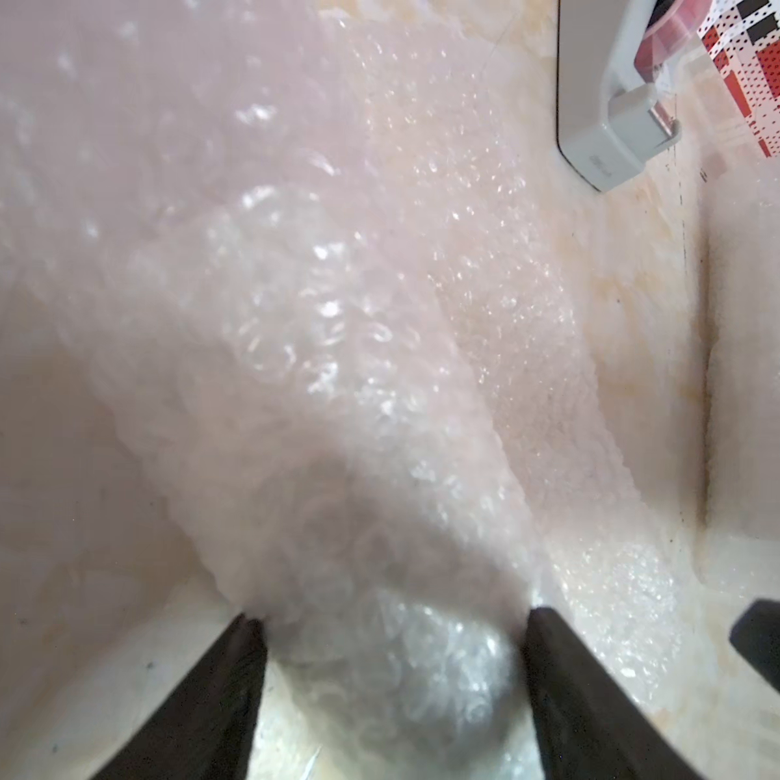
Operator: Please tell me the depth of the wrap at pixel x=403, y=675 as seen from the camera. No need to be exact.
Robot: 3 inches
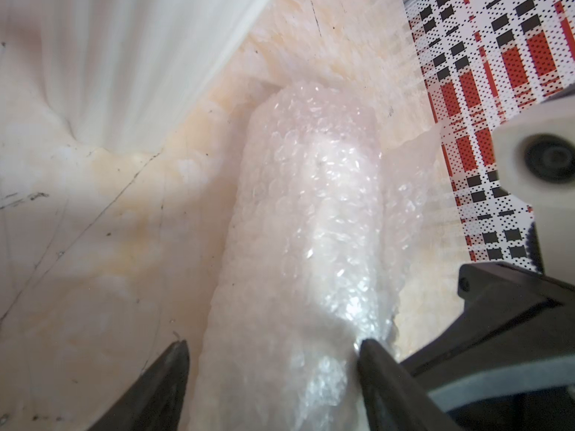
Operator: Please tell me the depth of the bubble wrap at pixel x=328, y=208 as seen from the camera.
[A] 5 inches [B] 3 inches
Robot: A
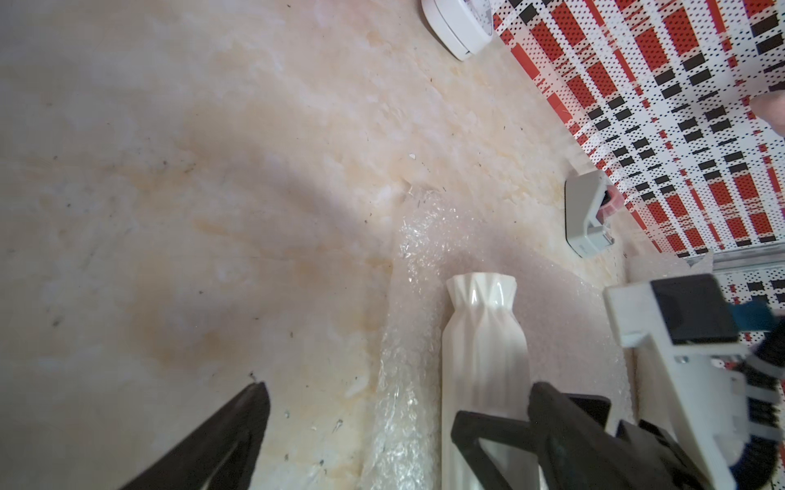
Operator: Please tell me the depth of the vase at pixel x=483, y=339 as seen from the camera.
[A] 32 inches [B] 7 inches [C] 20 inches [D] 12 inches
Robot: B
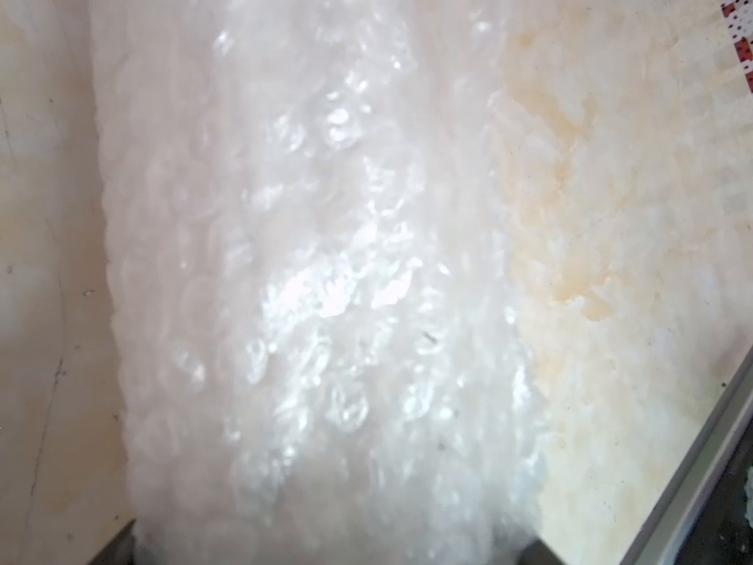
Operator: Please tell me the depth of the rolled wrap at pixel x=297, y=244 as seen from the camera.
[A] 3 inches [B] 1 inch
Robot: A
